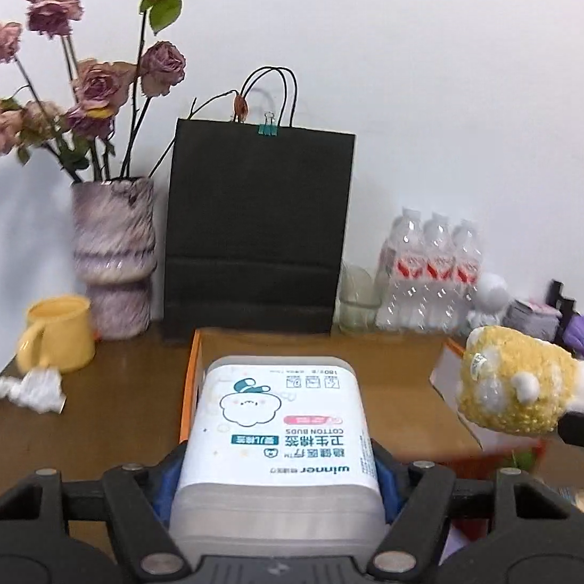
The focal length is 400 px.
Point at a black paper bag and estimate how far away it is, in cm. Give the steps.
Pixel: (256, 222)
Endpoints: (167, 227), (342, 241)
Apparent span = sqrt((342 - 167)**2 + (241 - 227)**2) = 176 px
Actual span ~ 24.8 cm
Distance from the camera = focal length * actual span / apparent span = 400 * 24.8 / 176 = 56.4 cm
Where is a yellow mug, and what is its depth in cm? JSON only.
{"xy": [58, 340], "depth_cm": 45.3}
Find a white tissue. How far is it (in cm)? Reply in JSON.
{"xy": [40, 393], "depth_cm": 39.8}
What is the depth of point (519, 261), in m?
0.735
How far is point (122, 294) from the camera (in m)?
0.552
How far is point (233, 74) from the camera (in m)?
0.525
